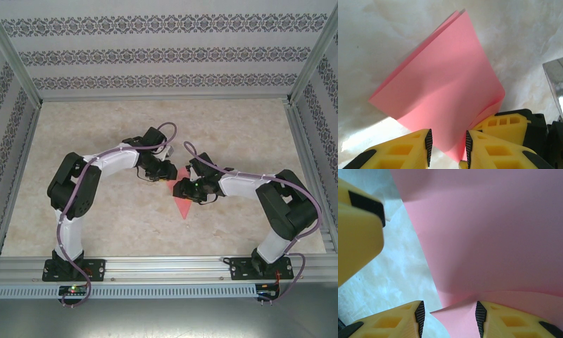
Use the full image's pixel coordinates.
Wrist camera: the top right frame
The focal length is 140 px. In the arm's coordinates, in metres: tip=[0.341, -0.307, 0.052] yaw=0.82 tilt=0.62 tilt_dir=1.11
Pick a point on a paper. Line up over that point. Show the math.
Paper: pixel (443, 88)
Where the gripper would land: (426, 115)
Error right in the picture ≈ 0.017 m
Error up in the picture ≈ 0.023 m
Picture right, in the arm's axes = (cos(yaw), sin(yaw)) = (cos(0.82), sin(0.82)) = (0.682, 0.731)
Picture up, in the arm's axes = (-sin(yaw), cos(yaw)) = (-0.731, 0.682)
Move = error right × picture right + error up × picture up = 0.017 × (0.682, 0.731) + 0.023 × (-0.731, 0.682) = (-0.005, 0.028) m
Target = tip + move = (0.341, -0.307) + (-0.005, 0.028) = (0.336, -0.279) m
Length of the move = √((-0.005)² + 0.028²) = 0.028 m
Lined up before the move (within 0.02 m)? 0.028 ≥ 0.02, so no
